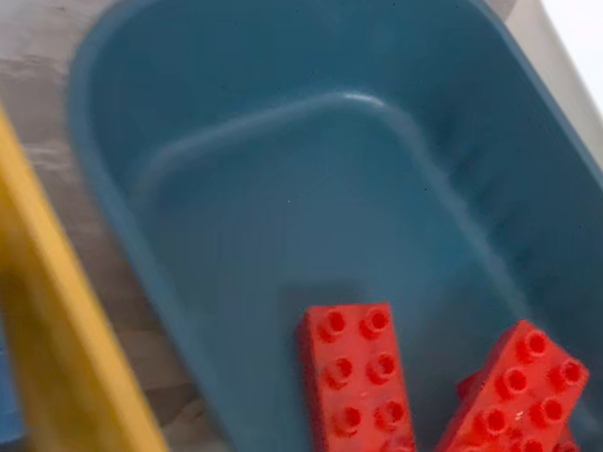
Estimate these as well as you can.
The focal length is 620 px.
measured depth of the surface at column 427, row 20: 26.0 cm.
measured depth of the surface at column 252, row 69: 25.6 cm.
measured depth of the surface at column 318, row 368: 21.4 cm.
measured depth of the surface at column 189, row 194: 25.2 cm.
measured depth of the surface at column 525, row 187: 25.3 cm.
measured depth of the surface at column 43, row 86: 26.4 cm.
